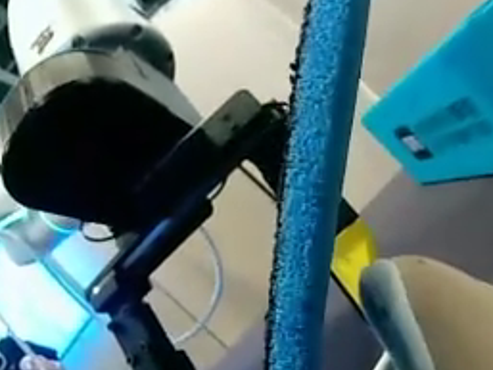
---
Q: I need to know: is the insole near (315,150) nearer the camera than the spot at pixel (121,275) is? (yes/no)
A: yes
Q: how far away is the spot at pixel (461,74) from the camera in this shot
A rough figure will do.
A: 30 centimetres
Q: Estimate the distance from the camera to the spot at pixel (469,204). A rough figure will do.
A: 37 centimetres
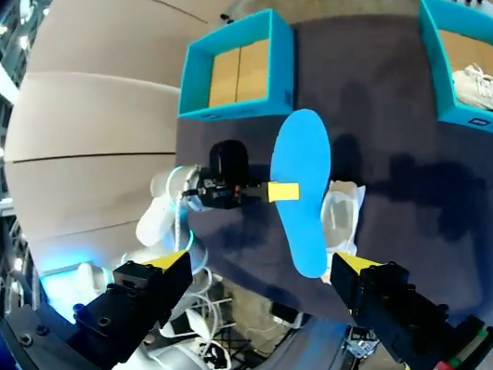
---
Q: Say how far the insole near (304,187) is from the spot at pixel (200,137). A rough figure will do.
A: 62 centimetres
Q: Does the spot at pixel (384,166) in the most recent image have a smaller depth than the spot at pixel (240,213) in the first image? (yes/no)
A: yes
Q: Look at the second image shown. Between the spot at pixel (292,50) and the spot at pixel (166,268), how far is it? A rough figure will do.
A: 63 centimetres
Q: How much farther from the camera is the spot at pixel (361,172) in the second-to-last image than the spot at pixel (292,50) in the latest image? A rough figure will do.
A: 116 centimetres
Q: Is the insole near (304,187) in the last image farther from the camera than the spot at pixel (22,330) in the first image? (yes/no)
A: no
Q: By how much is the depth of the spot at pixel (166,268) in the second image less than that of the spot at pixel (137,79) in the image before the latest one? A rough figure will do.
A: 8 centimetres
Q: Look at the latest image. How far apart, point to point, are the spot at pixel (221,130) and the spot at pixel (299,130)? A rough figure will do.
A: 49 centimetres
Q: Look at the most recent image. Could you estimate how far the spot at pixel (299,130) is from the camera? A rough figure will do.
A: 26 centimetres
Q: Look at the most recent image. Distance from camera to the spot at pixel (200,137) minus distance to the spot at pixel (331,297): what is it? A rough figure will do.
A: 28 centimetres
